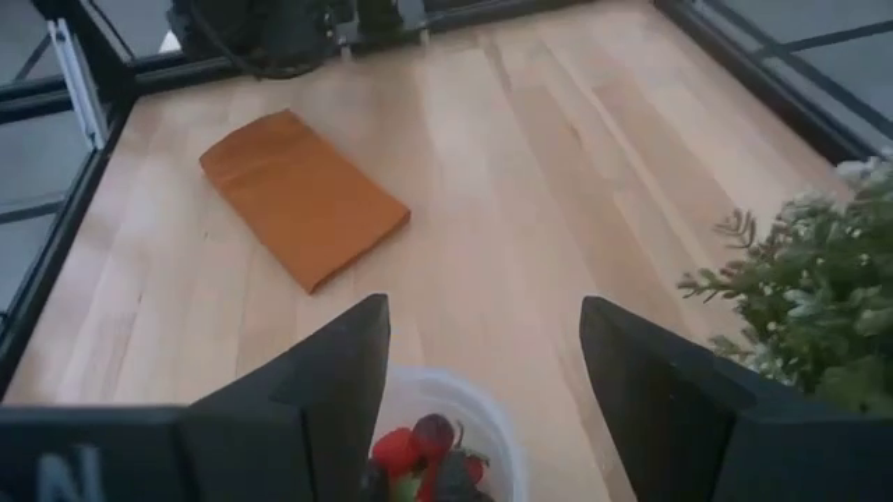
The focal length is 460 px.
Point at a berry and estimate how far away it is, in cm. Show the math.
Position in the image: (395, 451)
Edges: (386, 433), (406, 473)
Apparent size = √((406 - 386)² + (473 - 433)²) = 45 px
Physical size ≈ 2.3 cm
Distance = focal length · physical size / apparent size = 460 · 2.3 / 45 = 23.5 cm
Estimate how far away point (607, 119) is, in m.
0.47
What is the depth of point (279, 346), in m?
0.34
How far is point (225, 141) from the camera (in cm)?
48.2
